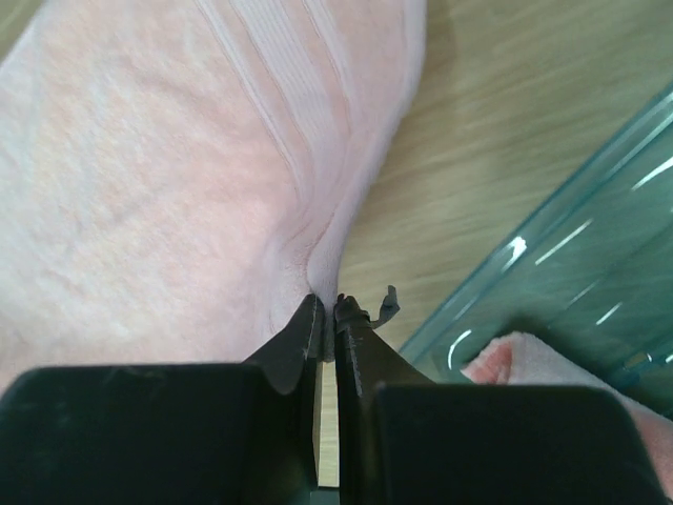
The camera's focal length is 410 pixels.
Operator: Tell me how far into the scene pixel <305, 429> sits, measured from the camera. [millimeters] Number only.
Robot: 87
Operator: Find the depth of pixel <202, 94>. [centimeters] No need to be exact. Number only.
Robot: 29
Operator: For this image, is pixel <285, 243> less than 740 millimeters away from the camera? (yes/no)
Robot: Yes
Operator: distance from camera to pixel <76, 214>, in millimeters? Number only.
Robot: 403
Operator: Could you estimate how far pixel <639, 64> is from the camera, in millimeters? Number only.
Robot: 199
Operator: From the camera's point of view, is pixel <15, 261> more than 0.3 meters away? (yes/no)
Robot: Yes
